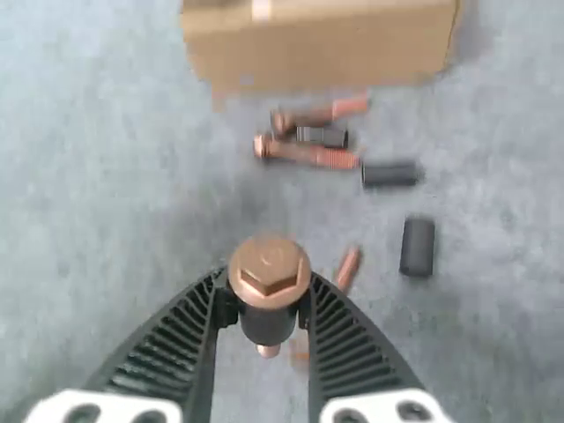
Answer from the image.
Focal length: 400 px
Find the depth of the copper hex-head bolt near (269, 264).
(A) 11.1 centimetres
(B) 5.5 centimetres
A
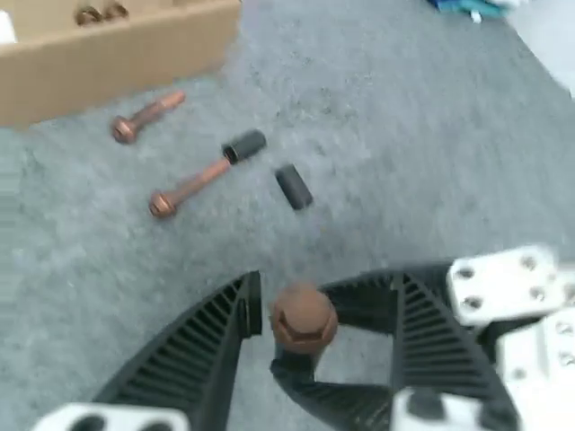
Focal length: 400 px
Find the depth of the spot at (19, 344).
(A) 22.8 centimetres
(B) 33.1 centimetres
A
